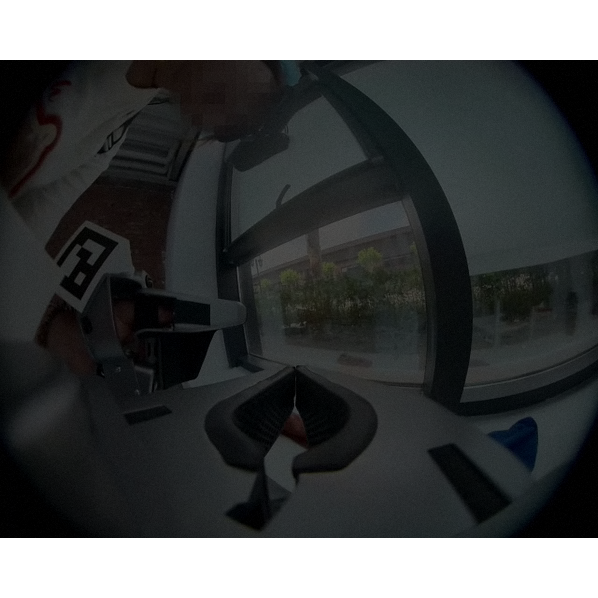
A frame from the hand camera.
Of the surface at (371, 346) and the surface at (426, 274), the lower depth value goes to the surface at (426, 274).
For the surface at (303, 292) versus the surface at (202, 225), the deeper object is the surface at (202, 225).
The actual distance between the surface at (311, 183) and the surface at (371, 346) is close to 60.2 centimetres.
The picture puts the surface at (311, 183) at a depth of 42.8 centimetres.
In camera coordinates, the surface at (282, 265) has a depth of 63.6 centimetres.
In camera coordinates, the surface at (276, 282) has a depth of 66.7 centimetres.
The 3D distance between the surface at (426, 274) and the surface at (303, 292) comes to 42.3 centimetres.
